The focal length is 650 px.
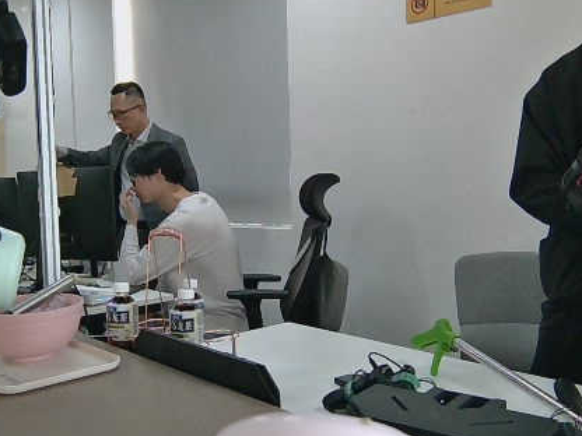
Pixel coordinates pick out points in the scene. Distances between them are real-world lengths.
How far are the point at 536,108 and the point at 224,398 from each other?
1.037m

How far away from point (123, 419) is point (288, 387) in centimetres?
48.0

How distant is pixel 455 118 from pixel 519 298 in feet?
2.882

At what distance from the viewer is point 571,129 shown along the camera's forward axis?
4.802 ft

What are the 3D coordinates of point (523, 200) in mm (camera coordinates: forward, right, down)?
(1545, 541, -41)

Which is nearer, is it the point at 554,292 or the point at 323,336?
the point at 554,292

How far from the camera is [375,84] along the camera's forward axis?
3109 millimetres

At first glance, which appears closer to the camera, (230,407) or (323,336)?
(230,407)

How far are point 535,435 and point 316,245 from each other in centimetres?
195.5

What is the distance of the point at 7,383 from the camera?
991 millimetres

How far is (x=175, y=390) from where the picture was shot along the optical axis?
0.972 meters

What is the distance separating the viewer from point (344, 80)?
10.595 feet

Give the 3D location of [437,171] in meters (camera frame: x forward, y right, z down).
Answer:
(2.918, 0.646, -0.208)

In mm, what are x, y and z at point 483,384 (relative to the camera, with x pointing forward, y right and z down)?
(1291, 377, 329)

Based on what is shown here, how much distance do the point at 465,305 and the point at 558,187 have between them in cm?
100.6

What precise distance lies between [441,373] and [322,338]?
38.9cm

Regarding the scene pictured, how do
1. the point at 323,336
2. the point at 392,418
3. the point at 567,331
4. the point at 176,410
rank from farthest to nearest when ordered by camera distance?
the point at 323,336
the point at 567,331
the point at 176,410
the point at 392,418

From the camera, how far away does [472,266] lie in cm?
239.9

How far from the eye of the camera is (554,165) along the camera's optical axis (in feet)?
4.874

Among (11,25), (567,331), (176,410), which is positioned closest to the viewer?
(11,25)

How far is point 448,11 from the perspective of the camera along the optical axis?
9.291 ft

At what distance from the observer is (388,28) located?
9.976 ft

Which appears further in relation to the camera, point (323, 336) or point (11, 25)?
point (323, 336)
